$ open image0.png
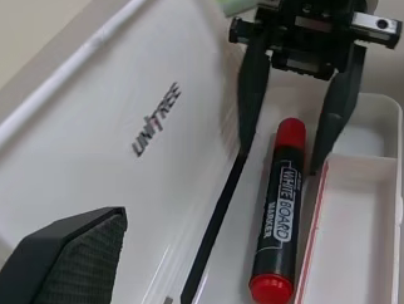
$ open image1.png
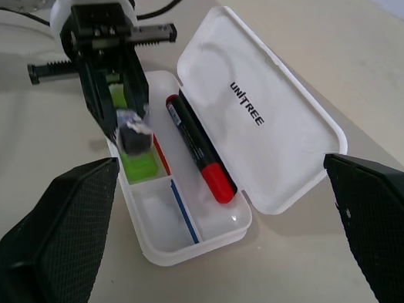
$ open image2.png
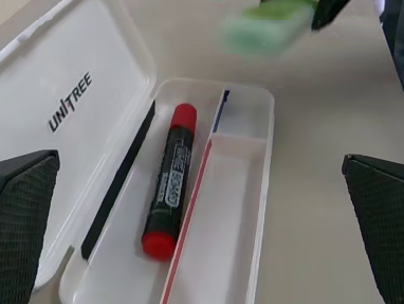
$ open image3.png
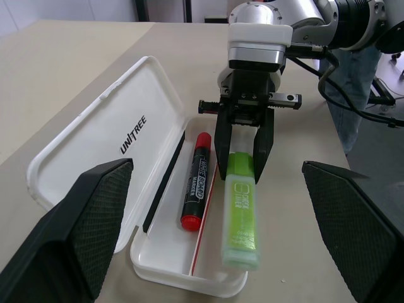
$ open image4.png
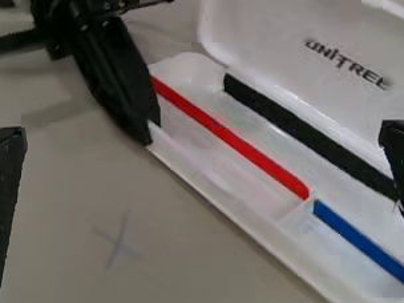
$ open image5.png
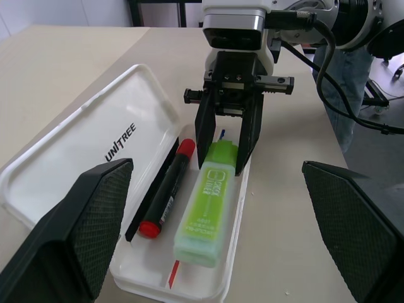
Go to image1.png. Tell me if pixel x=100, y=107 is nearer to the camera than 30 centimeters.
yes
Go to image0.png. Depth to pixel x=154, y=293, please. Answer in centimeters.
about 22 centimeters
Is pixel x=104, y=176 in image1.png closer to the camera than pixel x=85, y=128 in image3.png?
yes
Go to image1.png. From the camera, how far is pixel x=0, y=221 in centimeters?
about 22 centimeters
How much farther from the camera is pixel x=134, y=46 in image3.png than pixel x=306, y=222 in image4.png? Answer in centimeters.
28 centimeters
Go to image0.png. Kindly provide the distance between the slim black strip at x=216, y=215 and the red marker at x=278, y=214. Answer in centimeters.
about 3 centimeters
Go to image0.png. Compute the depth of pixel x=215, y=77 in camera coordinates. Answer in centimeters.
about 28 centimeters
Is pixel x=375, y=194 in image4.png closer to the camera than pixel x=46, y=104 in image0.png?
no
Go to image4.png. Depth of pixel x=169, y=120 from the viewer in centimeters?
about 32 centimeters
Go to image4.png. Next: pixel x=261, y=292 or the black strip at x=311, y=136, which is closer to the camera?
pixel x=261, y=292
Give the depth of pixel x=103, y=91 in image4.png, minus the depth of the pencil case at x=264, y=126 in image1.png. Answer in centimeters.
6 centimeters
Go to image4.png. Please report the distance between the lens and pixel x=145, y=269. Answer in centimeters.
about 25 centimeters
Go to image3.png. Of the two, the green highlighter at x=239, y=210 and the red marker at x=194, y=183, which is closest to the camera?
the green highlighter
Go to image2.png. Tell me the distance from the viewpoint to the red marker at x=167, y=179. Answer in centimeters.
about 24 centimeters
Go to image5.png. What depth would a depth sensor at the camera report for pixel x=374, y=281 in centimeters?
about 6 centimeters
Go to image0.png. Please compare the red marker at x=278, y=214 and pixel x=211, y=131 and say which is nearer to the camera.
the red marker at x=278, y=214
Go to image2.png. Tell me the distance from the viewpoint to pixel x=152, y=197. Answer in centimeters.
about 23 centimeters
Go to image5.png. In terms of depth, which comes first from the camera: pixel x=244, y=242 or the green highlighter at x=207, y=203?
the green highlighter at x=207, y=203
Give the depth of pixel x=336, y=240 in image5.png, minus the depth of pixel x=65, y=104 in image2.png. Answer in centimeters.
-14 centimeters
